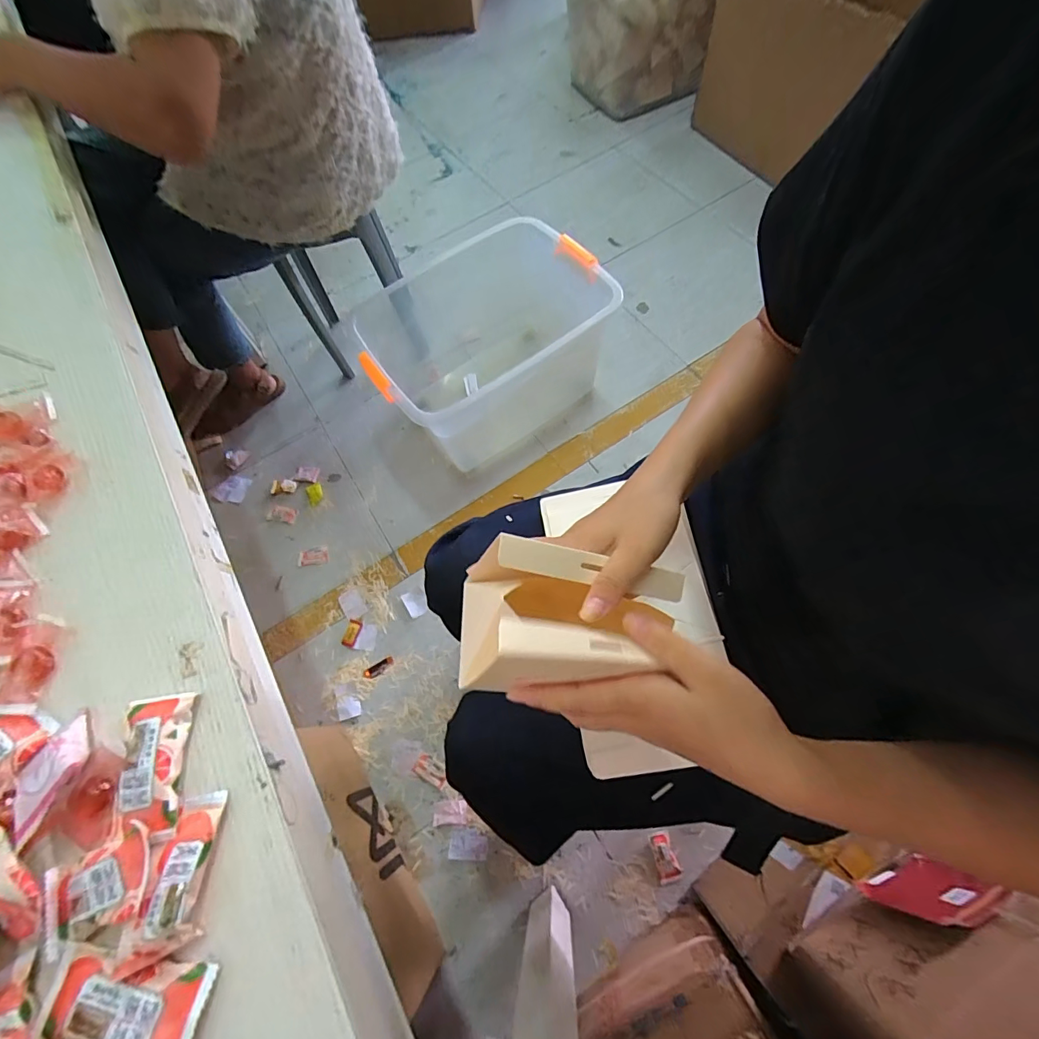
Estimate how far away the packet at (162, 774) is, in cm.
24.5
